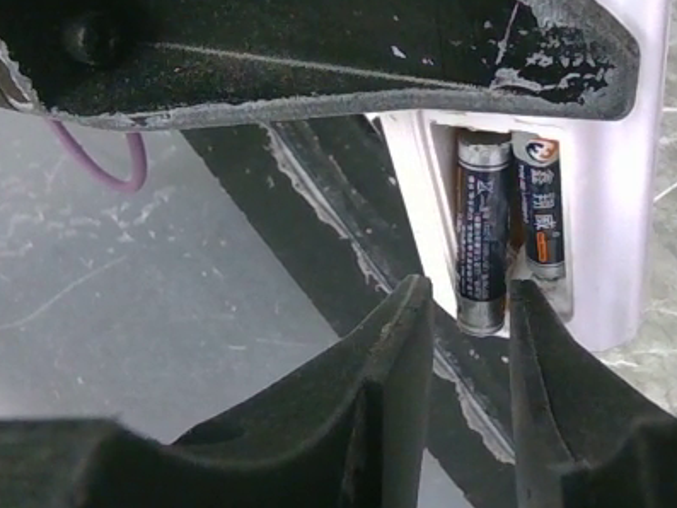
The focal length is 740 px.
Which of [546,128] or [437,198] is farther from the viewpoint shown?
[437,198]

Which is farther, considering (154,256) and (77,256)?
(77,256)

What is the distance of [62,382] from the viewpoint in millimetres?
629

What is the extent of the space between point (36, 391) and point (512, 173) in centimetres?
60.0

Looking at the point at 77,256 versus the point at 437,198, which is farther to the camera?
the point at 77,256

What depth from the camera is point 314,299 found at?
1.495ft

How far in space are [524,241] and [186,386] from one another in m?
0.45

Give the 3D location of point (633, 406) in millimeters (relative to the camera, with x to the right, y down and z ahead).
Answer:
(32, 17, 78)

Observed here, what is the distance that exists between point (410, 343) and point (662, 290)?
276 millimetres

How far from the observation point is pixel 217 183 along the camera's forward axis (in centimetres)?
45.3

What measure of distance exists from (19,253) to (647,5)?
0.56m

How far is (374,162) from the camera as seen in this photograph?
39.6cm

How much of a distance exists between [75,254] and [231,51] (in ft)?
1.54

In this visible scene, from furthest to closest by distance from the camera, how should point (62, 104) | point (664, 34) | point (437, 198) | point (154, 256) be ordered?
point (154, 256) > point (437, 198) > point (62, 104) > point (664, 34)

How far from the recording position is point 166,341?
544 mm

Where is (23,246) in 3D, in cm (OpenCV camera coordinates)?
(-21.4, -0.7, 57.2)

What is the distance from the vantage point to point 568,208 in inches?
4.70

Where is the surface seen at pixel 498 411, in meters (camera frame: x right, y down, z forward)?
(0.093, 0.091, 0.426)

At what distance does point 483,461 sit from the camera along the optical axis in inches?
17.63

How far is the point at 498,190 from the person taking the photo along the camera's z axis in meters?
0.13

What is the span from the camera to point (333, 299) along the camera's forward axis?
448 millimetres

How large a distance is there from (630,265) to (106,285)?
1.532 feet

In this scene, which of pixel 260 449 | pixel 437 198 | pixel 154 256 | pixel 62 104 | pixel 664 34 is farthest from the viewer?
pixel 154 256
